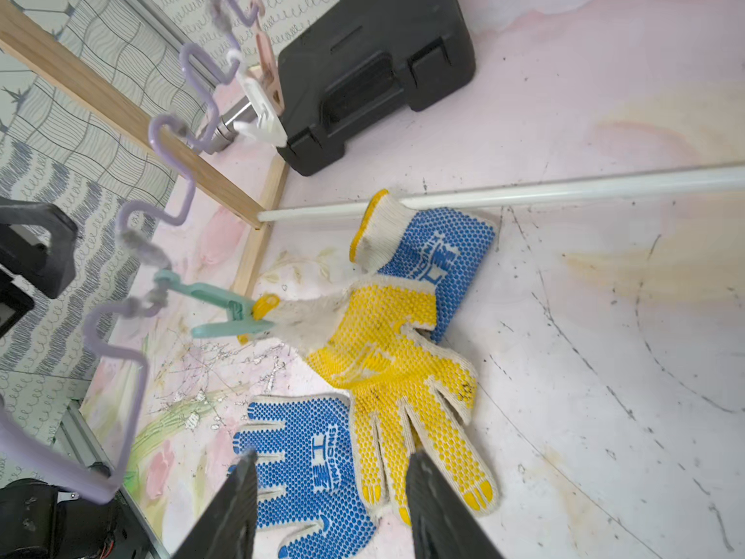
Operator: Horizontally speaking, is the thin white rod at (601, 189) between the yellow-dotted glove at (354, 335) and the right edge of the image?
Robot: Yes
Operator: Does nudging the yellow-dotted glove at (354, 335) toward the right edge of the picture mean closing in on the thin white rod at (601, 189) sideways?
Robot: Yes
